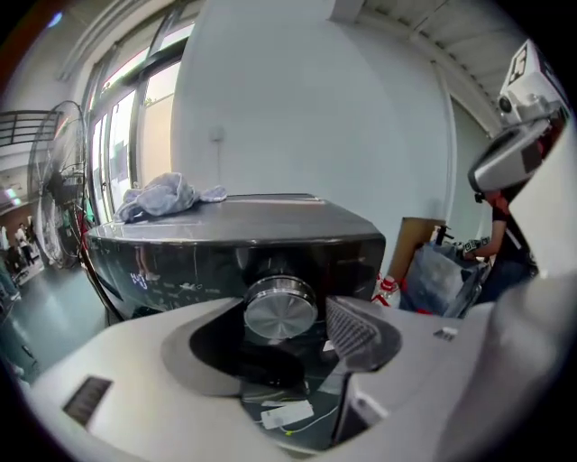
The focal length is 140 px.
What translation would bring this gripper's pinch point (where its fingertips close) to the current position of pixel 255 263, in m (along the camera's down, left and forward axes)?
(-0.025, 0.035, 0.003)

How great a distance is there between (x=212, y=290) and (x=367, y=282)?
0.520 ft

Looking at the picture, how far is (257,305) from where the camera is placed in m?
0.109

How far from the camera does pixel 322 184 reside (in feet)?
2.601

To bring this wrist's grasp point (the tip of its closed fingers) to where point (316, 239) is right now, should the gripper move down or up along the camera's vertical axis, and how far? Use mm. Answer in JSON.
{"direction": "up", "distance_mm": 46}

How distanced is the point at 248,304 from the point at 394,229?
3.704 ft

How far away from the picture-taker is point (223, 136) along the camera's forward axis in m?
0.705

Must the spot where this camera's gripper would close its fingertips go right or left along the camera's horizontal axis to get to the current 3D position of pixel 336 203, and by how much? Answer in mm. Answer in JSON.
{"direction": "right", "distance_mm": 309}

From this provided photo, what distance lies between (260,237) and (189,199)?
0.859 feet

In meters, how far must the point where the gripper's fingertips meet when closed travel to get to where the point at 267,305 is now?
0.028

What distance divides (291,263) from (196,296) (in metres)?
0.101

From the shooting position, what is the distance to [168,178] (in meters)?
0.258

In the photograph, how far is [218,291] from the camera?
0.113 m

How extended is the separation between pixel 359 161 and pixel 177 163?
4.037 feet

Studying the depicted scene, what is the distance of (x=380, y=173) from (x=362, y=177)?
133mm

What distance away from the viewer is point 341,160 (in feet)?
2.428

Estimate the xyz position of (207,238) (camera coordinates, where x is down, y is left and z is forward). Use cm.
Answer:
(0.7, 6.8, 10.8)

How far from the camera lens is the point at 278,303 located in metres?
0.110

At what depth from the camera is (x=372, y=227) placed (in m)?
0.134

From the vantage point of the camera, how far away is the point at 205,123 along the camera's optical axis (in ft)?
2.189

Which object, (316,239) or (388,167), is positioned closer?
(316,239)

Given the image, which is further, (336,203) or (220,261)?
(336,203)

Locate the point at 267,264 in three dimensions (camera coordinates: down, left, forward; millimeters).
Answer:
(31, 18, 120)

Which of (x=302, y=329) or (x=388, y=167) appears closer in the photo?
(x=302, y=329)

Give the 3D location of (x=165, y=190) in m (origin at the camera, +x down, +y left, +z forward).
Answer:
(-0.088, 0.269, 0.236)
